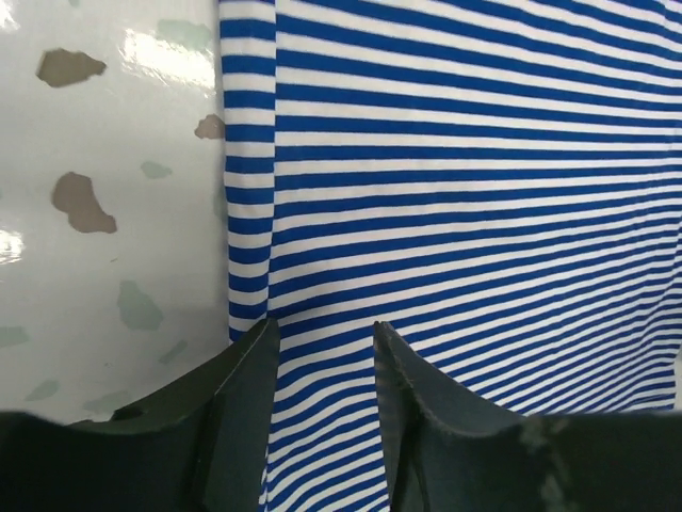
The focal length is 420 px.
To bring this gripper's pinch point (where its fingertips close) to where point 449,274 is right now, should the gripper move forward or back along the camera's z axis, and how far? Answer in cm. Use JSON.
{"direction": "forward", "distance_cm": 5.1}

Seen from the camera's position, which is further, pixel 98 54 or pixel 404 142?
pixel 404 142

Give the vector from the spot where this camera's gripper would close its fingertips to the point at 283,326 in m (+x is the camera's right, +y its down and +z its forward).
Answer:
(-0.016, 0.002, 0.012)

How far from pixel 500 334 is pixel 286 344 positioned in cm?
13.1

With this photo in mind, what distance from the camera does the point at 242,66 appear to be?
12.4 centimetres

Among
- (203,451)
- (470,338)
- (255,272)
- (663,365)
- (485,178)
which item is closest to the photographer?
(203,451)

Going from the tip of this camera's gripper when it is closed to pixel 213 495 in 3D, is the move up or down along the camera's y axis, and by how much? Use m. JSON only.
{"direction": "down", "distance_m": 0.019}

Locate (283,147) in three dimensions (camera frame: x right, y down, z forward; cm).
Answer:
(-2.2, -3.8, 14.1)

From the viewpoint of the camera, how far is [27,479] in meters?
0.036

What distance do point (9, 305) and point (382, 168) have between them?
0.420 feet

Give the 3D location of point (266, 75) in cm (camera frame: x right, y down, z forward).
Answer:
(-2.5, -5.7, 12.9)

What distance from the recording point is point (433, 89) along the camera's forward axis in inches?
6.51

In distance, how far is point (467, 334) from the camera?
0.218m

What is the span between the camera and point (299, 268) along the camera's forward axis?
0.515ft

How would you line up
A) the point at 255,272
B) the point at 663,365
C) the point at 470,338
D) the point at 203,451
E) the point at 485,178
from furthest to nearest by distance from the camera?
the point at 663,365, the point at 470,338, the point at 485,178, the point at 255,272, the point at 203,451

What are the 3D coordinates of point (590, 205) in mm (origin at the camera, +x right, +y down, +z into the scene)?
(144, -32, 244)

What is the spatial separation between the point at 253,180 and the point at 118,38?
0.170 ft

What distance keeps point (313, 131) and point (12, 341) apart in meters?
0.111

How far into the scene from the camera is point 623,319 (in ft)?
1.009

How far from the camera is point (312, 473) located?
189mm

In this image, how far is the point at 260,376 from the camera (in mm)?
115

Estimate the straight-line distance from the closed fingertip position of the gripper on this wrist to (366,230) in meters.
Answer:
0.044

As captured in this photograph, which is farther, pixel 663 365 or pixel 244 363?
pixel 663 365

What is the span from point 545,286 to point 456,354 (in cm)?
7.2

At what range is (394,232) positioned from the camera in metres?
0.176

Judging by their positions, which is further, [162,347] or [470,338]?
[470,338]

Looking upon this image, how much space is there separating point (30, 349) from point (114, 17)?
96 millimetres
